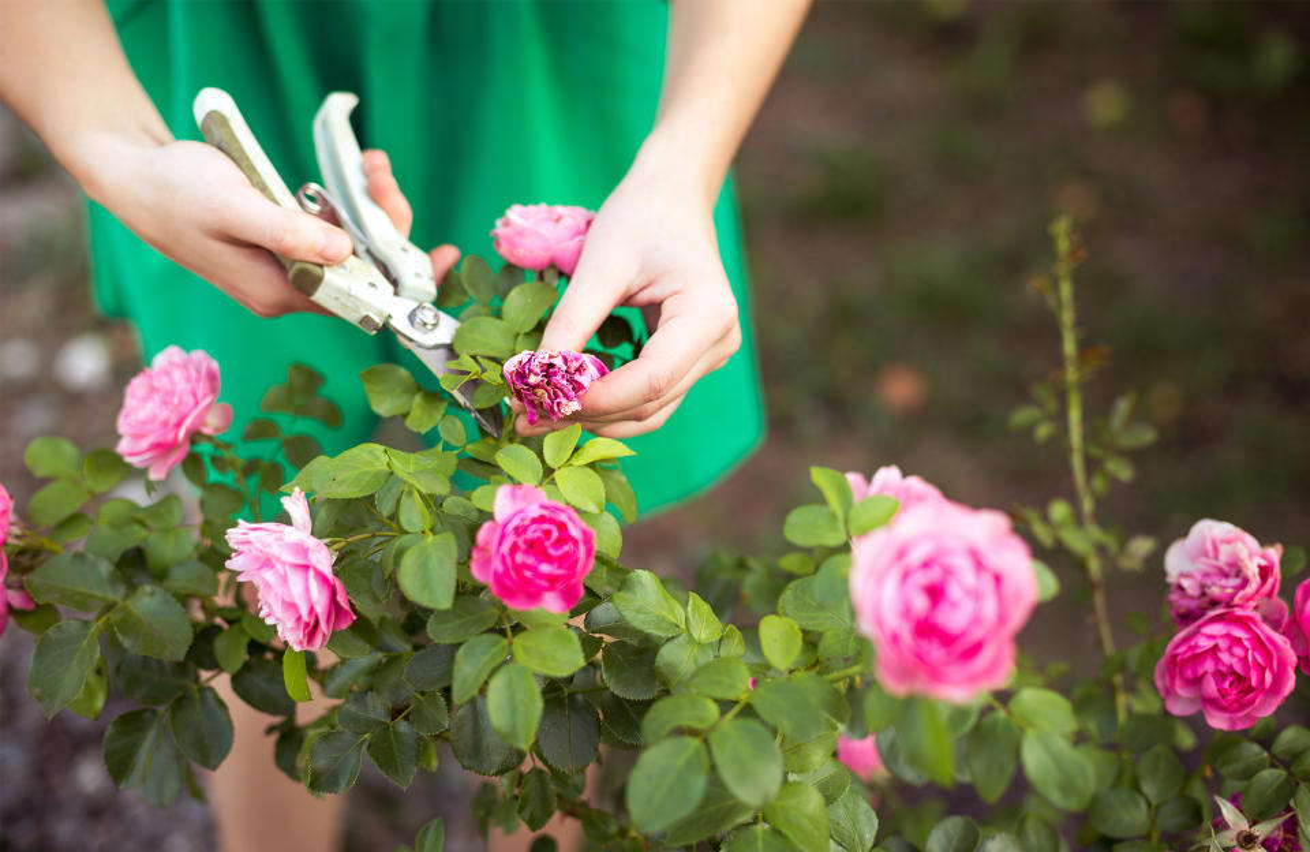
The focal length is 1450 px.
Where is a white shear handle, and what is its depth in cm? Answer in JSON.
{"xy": [360, 204], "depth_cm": 66.6}
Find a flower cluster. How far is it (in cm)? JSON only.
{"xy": [940, 591], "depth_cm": 43.6}
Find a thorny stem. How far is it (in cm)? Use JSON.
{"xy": [1075, 441], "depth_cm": 74.1}
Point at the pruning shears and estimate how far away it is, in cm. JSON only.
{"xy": [378, 243], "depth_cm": 65.7}
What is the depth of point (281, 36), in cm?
77.2
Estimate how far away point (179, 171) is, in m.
0.628
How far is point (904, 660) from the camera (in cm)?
43.6
